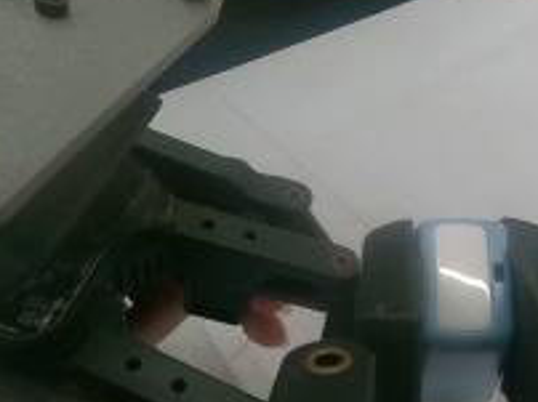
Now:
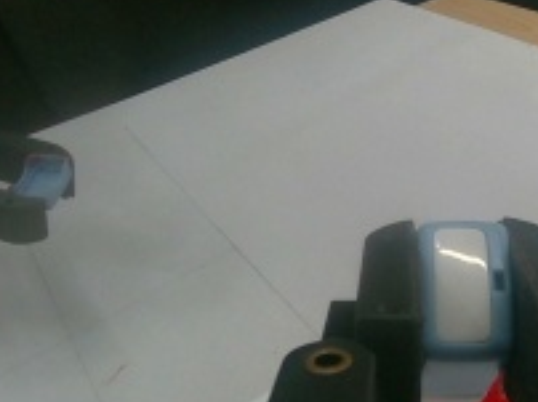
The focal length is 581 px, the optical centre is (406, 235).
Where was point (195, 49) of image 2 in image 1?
[265, 40]
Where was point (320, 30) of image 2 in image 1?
[418, 6]
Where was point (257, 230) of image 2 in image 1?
[380, 200]
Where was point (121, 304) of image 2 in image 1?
hidden
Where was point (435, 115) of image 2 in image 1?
out of view
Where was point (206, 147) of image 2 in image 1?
[312, 118]
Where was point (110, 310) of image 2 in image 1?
hidden
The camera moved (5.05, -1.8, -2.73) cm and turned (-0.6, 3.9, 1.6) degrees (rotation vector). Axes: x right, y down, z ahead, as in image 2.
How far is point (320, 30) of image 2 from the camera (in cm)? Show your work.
In image 1: (418, 6)
Lens distortion: small
Corrected for the turn = (418, 6) rotated by (0.6, -3.9, -1.6) degrees = (372, -1)
Shift in x = 372 − 320 = 52 px
Pixels from centre = 372 − 406 = -34 px
Depth = (focal length × move right − pixels from centre × move ahead) ÷ shift = (581 × 5.05 − (-34) × (-2.73)) ÷ 52 = (2934.05 − 92.82) ÷ 52 = 2841.23 ÷ 52 = 54.6 cm
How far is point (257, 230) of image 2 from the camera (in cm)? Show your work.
In image 1: (380, 200)
Lens distortion: small
Corrected for the turn = (380, 200) rotated by (0.6, -3.9, -1.6) degrees = (339, 195)
Shift in x = 339 − 257 = 82 px
Pixels from centre = 339 − 406 = -67 px
Depth = (focal length × move right − pixels from centre × move ahead) ÷ shift = (581 × 5.05 − (-67) × (-2.73)) ÷ 82 = (2934.05 − 182.91) ÷ 82 = 2751.14 ÷ 82 = 33.6 cm
